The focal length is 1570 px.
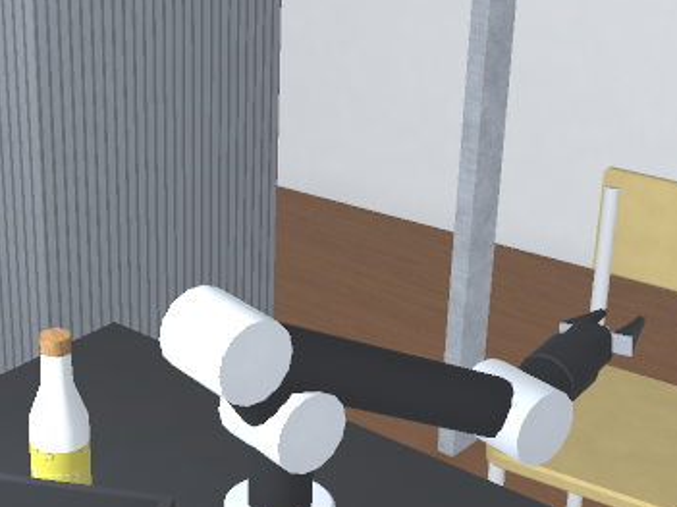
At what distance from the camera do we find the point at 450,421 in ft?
5.376

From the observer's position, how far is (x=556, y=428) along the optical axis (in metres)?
1.704

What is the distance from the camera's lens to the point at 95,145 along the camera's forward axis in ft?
7.589

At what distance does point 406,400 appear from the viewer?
5.214 feet

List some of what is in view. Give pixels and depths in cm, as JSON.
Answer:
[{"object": "bottle", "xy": [58, 417], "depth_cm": 151.7}]

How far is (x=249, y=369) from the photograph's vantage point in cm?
145.2
